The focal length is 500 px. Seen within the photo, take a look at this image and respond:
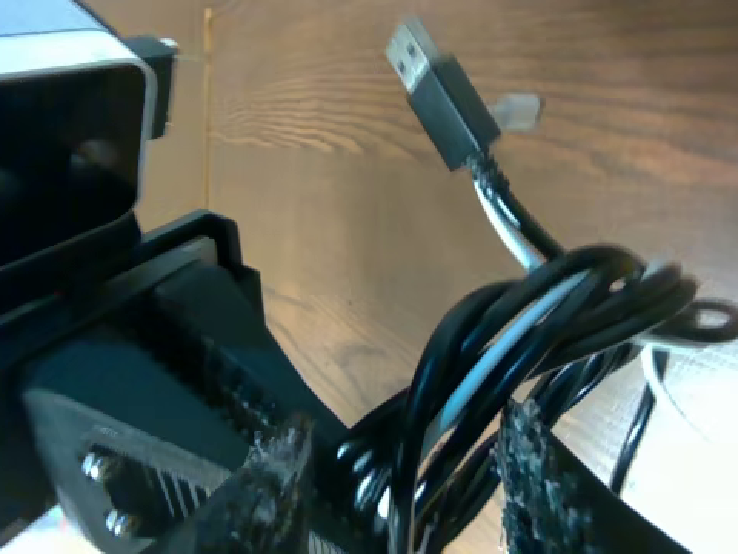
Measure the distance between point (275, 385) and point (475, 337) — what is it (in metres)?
0.051

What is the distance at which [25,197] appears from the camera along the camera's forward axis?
99 mm

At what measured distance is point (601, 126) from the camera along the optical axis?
0.274 metres

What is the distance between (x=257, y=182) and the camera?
711 millimetres

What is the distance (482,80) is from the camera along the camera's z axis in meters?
0.348

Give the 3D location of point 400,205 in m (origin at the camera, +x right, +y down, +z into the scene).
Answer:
(0.028, -0.063, 0.437)

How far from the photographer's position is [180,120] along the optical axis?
86.3 centimetres

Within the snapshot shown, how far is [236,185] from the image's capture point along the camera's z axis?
785 millimetres

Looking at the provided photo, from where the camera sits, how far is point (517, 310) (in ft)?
0.298

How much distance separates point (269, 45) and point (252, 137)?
0.414 feet

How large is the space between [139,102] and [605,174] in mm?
250

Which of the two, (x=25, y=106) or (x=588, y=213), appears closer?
(x=25, y=106)

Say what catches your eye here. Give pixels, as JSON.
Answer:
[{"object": "black USB plug", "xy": [437, 79]}]

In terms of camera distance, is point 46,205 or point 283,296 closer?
point 46,205

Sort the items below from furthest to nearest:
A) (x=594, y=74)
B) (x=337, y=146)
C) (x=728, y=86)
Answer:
1. (x=337, y=146)
2. (x=594, y=74)
3. (x=728, y=86)

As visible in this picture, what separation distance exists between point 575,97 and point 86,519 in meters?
0.300

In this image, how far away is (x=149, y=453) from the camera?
10.3 cm

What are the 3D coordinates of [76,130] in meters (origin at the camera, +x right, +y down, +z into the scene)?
(-0.056, -0.028, 0.098)
